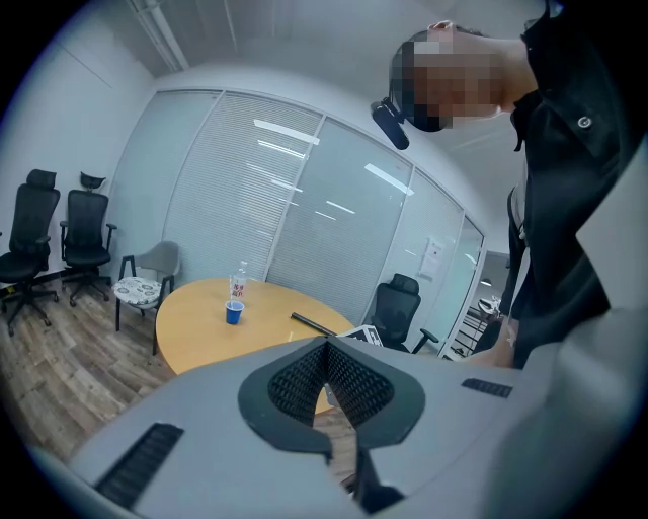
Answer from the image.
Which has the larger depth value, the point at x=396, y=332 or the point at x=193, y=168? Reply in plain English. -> The point at x=396, y=332 is farther.
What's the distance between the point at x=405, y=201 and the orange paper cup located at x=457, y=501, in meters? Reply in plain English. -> I can't spot any orange paper cup.
